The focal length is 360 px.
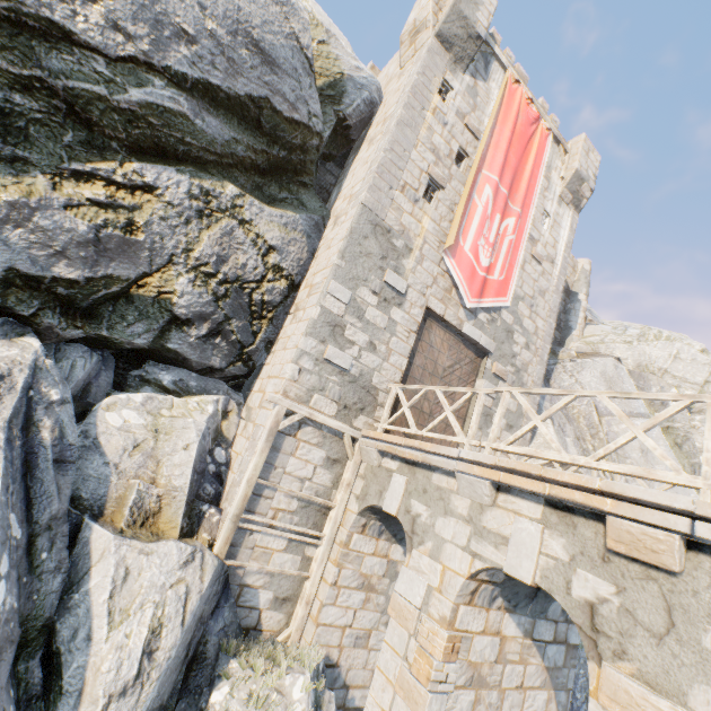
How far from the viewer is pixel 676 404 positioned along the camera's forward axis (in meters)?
4.12

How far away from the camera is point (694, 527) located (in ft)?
11.5

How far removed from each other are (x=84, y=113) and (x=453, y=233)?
344 inches

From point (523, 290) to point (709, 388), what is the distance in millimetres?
13476

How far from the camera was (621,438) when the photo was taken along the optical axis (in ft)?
14.4

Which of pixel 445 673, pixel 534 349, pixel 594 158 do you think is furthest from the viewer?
pixel 594 158

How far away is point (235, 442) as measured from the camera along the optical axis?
865 cm

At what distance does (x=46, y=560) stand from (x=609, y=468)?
24.5ft

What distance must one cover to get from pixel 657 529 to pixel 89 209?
30.4ft

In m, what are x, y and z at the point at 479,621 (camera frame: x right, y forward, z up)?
(1.94, 5.65, -4.17)

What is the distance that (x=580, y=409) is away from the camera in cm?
1555

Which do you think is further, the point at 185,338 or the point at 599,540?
the point at 185,338

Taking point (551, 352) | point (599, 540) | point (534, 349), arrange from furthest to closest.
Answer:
point (551, 352) > point (534, 349) > point (599, 540)

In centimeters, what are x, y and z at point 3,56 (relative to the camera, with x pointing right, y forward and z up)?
(-532, 548, 451)

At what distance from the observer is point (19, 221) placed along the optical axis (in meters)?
5.60

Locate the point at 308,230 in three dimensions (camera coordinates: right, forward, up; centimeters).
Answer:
(-133, 1029, 355)

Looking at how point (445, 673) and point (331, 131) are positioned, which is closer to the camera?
point (445, 673)

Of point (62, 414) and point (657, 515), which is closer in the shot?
point (657, 515)

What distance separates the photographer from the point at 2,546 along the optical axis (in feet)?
14.0

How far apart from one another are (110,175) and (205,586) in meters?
7.35

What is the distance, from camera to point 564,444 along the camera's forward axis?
1349cm

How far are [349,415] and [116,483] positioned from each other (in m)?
4.75

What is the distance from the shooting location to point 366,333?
29.9 feet
